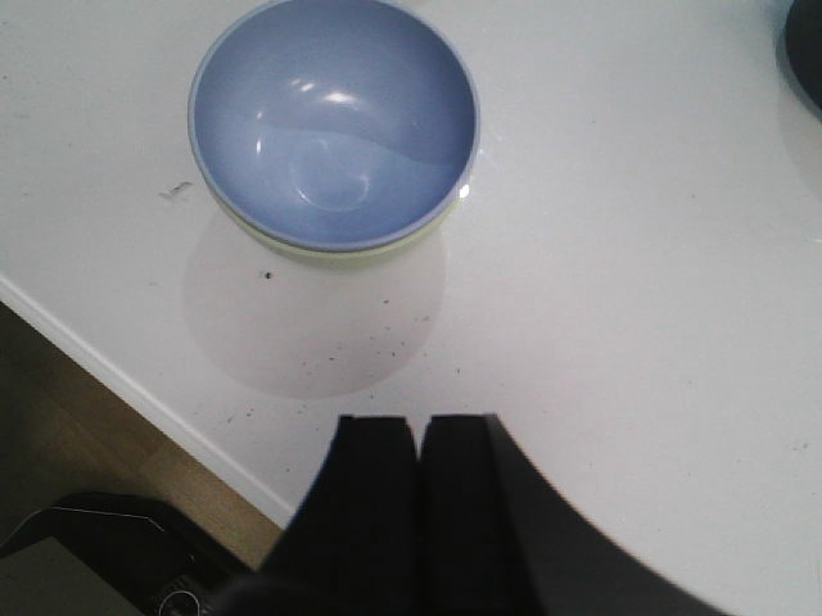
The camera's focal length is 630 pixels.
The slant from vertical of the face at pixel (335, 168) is 79 degrees.
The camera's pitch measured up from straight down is 22 degrees.
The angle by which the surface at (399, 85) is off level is 61 degrees.
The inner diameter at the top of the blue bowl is 0.127 metres.
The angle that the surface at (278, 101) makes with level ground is 54 degrees.
